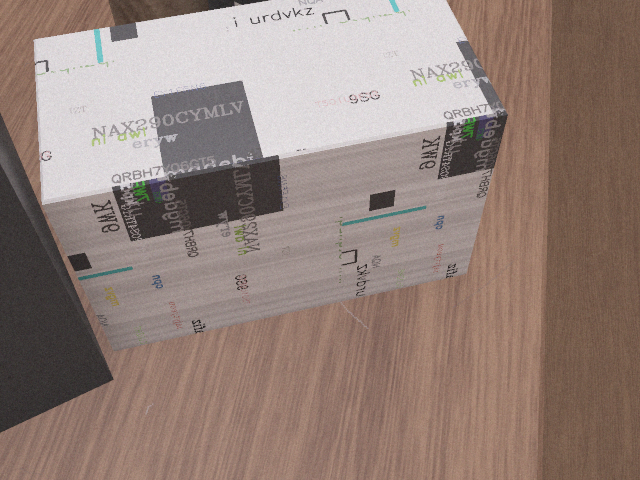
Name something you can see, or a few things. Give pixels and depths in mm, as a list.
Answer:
- box (263, 159): 201 mm

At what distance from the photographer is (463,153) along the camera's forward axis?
21.9cm

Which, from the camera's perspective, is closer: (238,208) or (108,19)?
(238,208)

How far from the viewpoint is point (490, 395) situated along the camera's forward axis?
0.817 feet

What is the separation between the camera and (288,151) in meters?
0.20

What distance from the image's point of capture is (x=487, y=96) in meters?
0.21

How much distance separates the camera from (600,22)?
5.077 feet

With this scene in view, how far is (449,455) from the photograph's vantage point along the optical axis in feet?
0.78

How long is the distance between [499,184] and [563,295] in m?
0.94

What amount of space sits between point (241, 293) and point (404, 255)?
5.5 centimetres

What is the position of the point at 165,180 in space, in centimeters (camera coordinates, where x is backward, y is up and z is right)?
(-19.8, 1.5, -4.0)

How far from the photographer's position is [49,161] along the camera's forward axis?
20.1 centimetres

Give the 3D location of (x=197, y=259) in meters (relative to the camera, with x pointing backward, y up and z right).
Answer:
(-0.229, -0.006, -0.036)

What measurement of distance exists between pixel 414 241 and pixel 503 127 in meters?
0.05

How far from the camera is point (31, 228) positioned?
185 millimetres

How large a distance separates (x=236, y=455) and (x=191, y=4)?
0.564 feet

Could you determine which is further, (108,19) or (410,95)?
(108,19)
